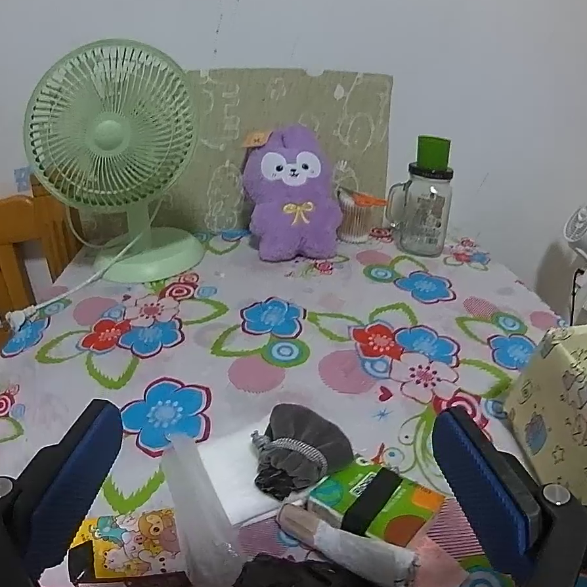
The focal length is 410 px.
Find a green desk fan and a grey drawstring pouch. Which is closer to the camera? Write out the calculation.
Green desk fan: at (112, 153), depth ≈ 41.5 cm
Grey drawstring pouch: at (299, 440), depth ≈ 24.2 cm
Comparison: 24.2 < 41.5
Closer: grey drawstring pouch
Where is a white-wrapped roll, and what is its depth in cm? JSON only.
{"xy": [363, 548], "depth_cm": 18.1}
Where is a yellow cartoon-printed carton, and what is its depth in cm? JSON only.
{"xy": [127, 552], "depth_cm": 19.1}
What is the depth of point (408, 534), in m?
0.192
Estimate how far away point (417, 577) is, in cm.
18.8
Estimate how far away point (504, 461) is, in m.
0.077
